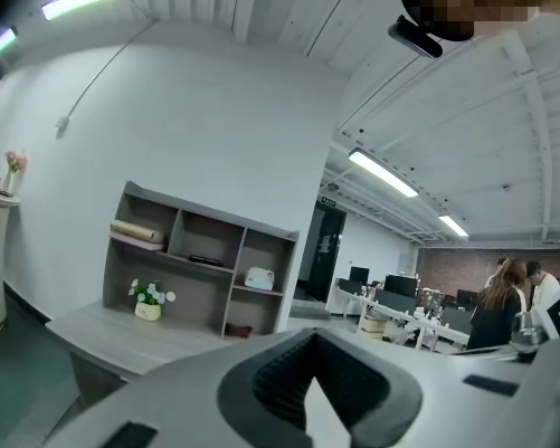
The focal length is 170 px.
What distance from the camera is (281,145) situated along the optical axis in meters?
0.95

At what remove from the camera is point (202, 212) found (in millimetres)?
728

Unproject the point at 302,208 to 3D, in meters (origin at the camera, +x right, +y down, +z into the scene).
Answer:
(0.124, -0.090, 0.945)

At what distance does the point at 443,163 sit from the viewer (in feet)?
5.01

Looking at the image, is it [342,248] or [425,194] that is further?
[342,248]

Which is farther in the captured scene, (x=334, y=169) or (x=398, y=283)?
(x=334, y=169)

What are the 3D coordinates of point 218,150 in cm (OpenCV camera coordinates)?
(-32.8, -39.0, 86.7)

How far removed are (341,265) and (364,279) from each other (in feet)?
2.67

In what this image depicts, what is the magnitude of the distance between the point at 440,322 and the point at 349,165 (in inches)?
97.20

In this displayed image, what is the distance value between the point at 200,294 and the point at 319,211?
151.65 inches

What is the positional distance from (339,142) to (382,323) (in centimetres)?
287.5

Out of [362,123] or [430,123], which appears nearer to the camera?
[430,123]

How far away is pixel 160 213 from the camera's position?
0.75 meters

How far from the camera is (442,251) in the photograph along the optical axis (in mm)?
3240

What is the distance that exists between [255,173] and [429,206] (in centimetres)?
299.9

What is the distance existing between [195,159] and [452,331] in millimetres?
2584

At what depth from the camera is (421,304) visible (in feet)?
5.03

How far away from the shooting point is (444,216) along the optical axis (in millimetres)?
2000

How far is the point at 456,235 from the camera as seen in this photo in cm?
280.1

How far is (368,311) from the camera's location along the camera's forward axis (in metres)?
2.44

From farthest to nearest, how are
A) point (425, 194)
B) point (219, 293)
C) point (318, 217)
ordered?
point (318, 217)
point (425, 194)
point (219, 293)

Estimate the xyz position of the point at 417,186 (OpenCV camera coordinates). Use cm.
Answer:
(219.1, -70.6, 218.3)

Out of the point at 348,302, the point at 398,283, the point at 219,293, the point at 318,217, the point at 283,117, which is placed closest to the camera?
the point at 219,293
